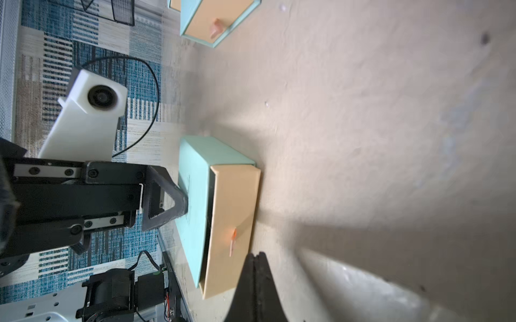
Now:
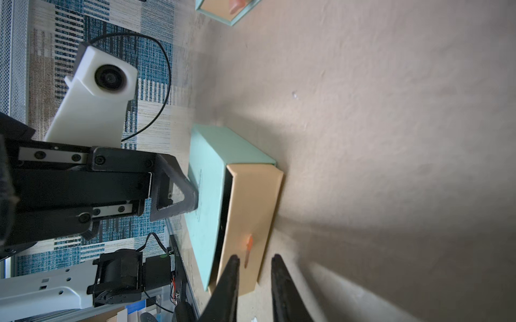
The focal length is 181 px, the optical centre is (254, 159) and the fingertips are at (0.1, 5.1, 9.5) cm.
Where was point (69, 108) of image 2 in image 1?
[63, 126]
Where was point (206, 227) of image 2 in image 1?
[196, 228]
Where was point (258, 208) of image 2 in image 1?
[242, 205]
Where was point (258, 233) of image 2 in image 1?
[241, 226]
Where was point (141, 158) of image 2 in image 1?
[133, 170]
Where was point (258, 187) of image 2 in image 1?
[239, 183]
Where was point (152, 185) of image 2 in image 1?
[143, 196]
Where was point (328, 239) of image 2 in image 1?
[299, 222]
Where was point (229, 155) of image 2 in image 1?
[213, 158]
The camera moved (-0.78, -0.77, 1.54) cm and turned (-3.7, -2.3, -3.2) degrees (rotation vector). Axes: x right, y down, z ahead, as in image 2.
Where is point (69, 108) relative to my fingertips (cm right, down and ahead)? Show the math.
In image 1: (63, 126)
Lens distortion: small
Without the rotation = (63, 126) rotated by (3.7, 2.3, 3.2) degrees = (77, 105)
Shift in x = 77 - 69 = 8 px, too small to triangulate
Depth by eye ~ 15.0 cm
Right of the camera ~ -15.4 cm
Down from the camera ~ -4.0 cm
From the fingertips = (right, down, depth) - fingertips = (-15.4, -4.0, 15.0) - (0.1, 5.1, 9.5) = (-15.5, -9.1, 5.5) cm
Would closing now pinch that exact spot? no
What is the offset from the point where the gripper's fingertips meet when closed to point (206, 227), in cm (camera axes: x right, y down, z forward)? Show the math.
In image 1: (196, 228)
Lens distortion: small
Without the rotation = (196, 228) rotated by (3.7, 2.3, 3.2) degrees = (202, 211)
Shift in y = 211 - 227 = -16 px
Pixels from centre = 211 - 159 = 52 px
Depth = (focal length * move down - pixels from centre * move ahead) / shift = (181 * (-0.77) - 52 * 1.54) / (-16) = (-139.37 - 80.08) / (-16) = -219.45 / (-16) = 13.7 cm
Right of the camera ~ -3.6 cm
Down from the camera ~ 4.8 cm
From the fingertips = (right, down, depth) - fingertips = (-3.6, 4.8, 13.7) - (0.1, 5.1, 9.5) = (-3.7, -0.3, 4.2) cm
Would closing now pinch that exact spot? no
